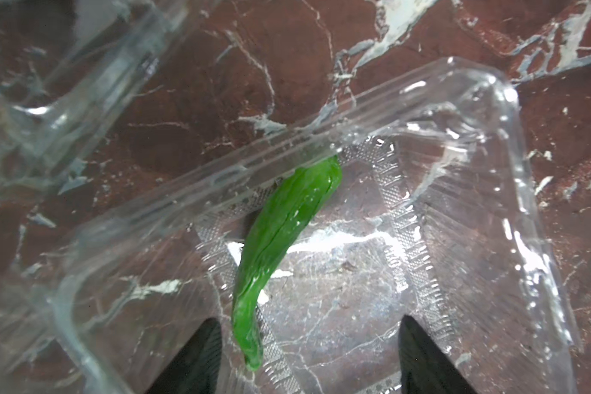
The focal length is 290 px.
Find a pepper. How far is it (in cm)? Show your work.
Position in the image: (301, 193)
Opposite edges: (236, 340), (312, 165)
Size in pixels = sqrt((312 - 236)**2 + (340 - 165)**2) = 191 px
Real size ~ 8.4 cm
Depth = focal length * real size / size in pixels = 290 * 8.4 / 191 = 12.8 cm
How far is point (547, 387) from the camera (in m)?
0.182
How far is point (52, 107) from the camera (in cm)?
11.0
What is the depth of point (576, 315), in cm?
17.3
